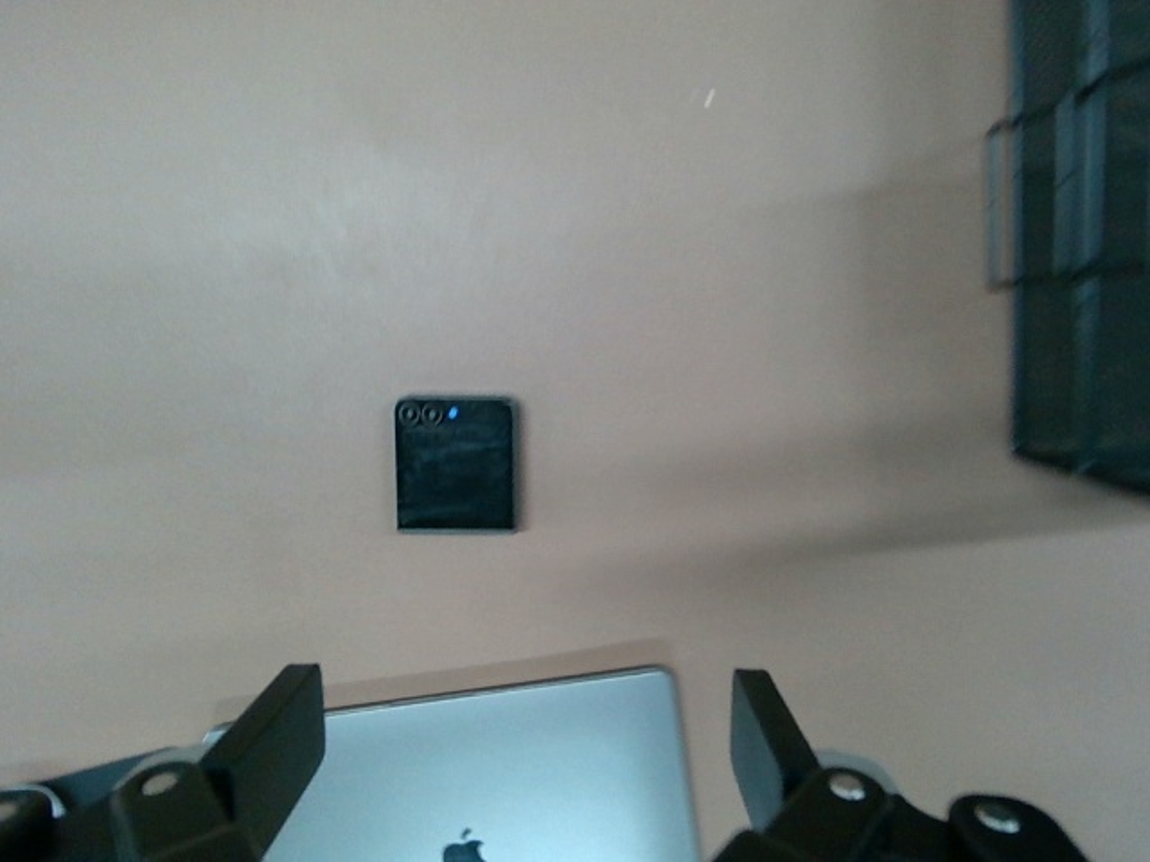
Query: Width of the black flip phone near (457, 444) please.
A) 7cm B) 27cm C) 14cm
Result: A)
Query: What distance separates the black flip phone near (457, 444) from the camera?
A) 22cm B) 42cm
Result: B)
